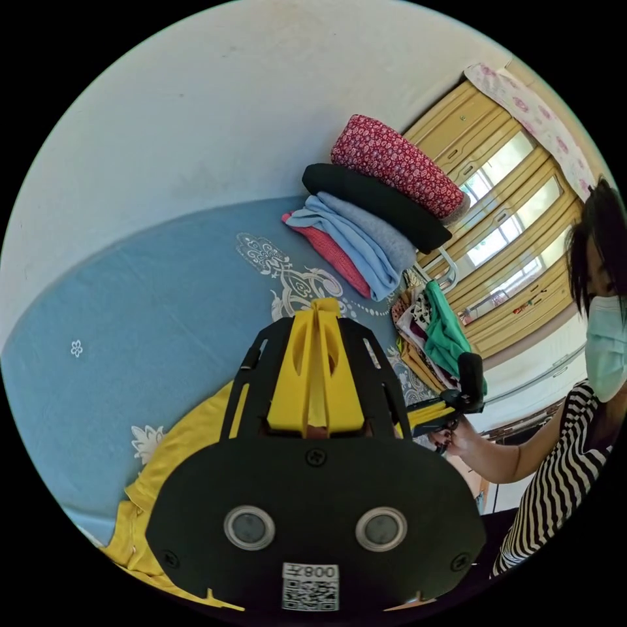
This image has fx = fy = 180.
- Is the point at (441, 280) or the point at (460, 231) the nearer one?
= point at (460, 231)
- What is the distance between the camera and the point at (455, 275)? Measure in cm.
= 101.7
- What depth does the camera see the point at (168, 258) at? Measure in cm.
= 24.9
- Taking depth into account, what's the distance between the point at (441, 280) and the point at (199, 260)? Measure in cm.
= 140.9
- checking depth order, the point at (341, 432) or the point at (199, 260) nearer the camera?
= point at (341, 432)
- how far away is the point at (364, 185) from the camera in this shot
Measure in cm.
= 36.7
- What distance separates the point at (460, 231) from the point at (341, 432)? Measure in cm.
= 141.5
